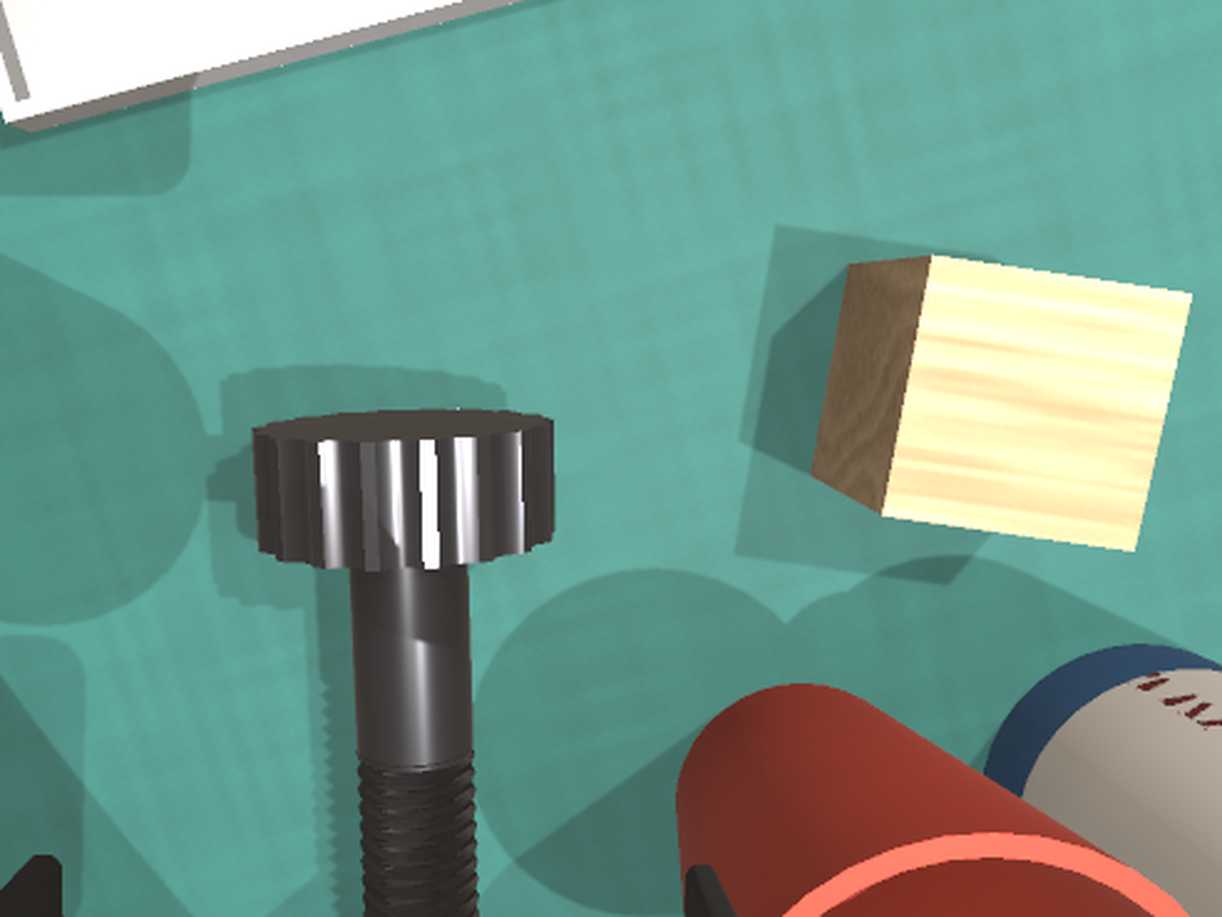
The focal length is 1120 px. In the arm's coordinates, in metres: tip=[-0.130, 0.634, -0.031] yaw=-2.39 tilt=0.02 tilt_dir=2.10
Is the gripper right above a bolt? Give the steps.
Bolt: at (411, 664)
Where the gripper would land: (419, 681)
Error right in the image ≈ -0.002 m
Error up in the image ≈ 0.003 m
Image right, in the arm's axes = (cos(yaw), sin(yaw)) = (cos(-2.39), sin(-2.39)) = (-0.731, -0.683)
Image up, in the arm's axes = (-sin(yaw), cos(yaw)) = (0.683, -0.731)
Move = error right × image right + error up × image up = -0.002 × (-0.731, -0.683) + 0.003 × (0.683, -0.731) = (0.004, -0.001) m
Target = tip + move = (-0.130, 0.634) + (0.004, -0.001) = (-0.126, 0.633) m
Distance to move = √(0.004² + (-0.001)²) = 0.004 m
Lined up (within 0.02 m)? 0.004 < 0.02, so yes
